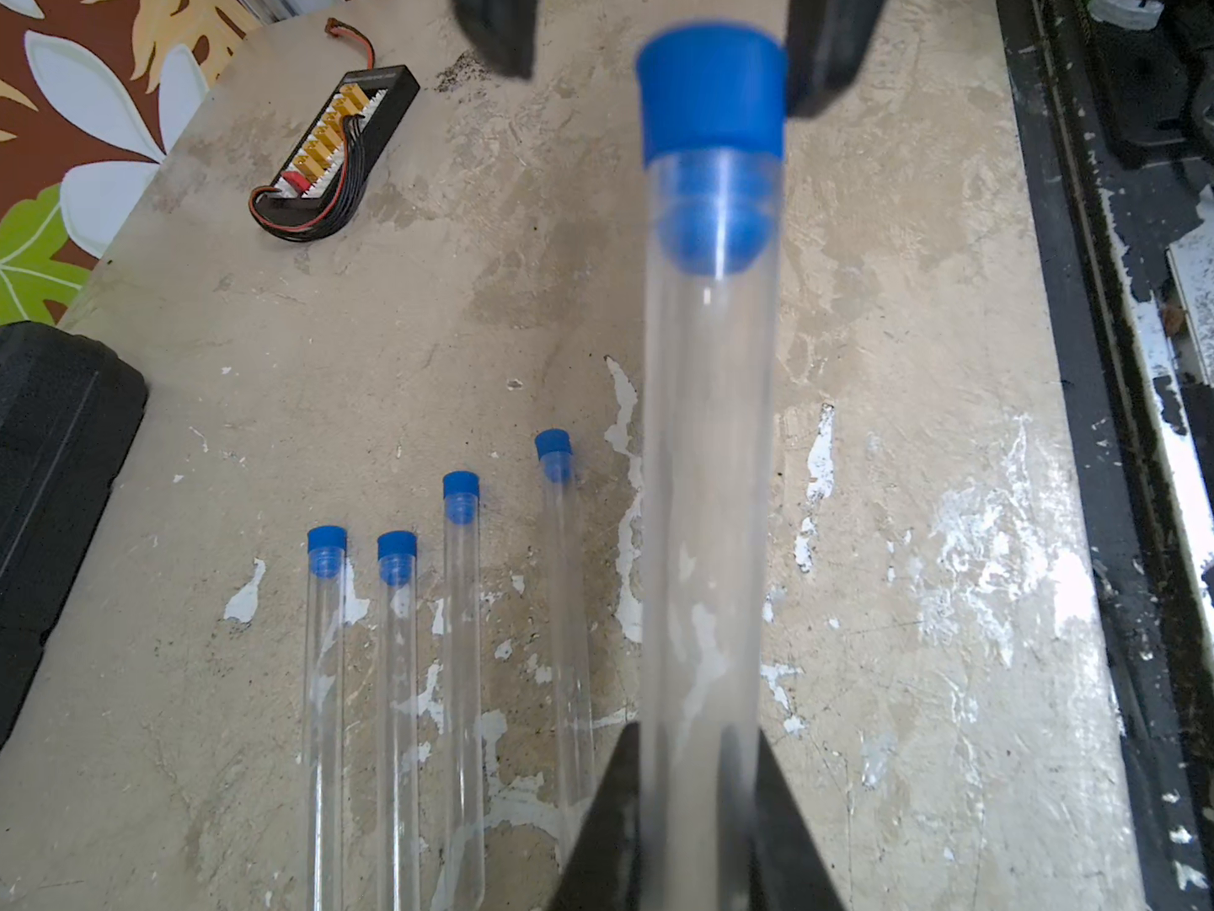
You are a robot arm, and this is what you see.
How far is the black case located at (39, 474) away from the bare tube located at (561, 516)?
309 millimeters
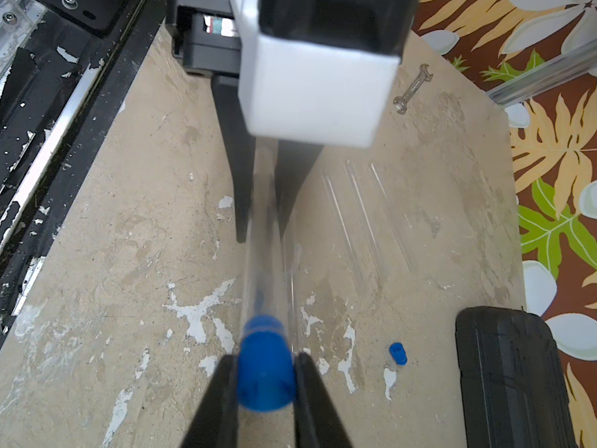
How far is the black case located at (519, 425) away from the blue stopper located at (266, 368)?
467 millimeters
